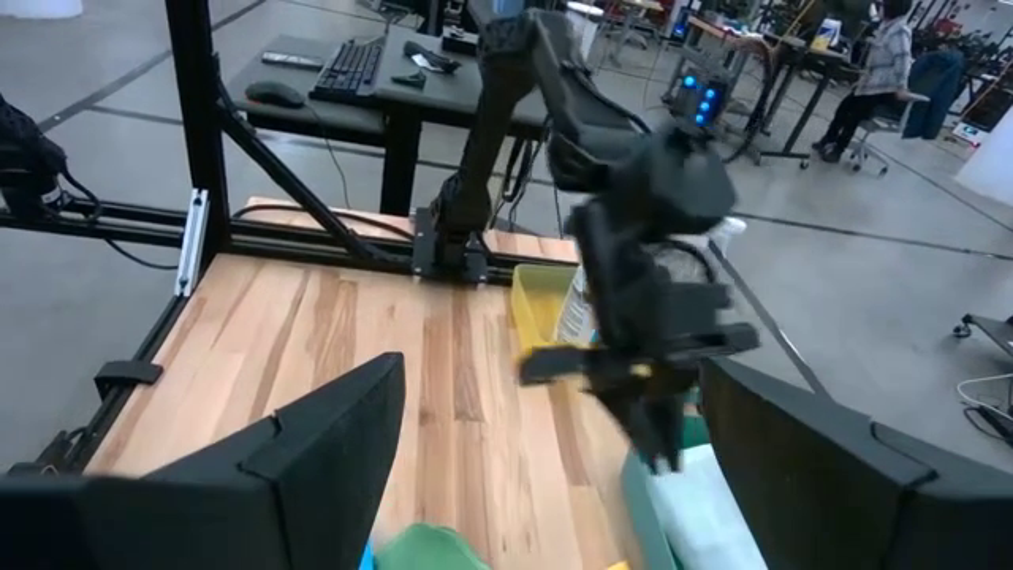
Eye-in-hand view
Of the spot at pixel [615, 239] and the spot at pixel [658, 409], the spot at pixel [658, 409] is lower.
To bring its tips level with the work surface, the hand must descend 44.7 cm.
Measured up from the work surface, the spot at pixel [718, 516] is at 7.9 cm.
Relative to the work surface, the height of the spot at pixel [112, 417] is 0.0 cm.
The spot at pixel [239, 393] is 0.0 cm above the work surface.
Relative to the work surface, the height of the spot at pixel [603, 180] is 37.0 cm.
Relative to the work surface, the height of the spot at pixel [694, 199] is 39.7 cm.
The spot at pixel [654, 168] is 40.7 cm above the work surface.
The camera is 52.4 cm above the work surface.
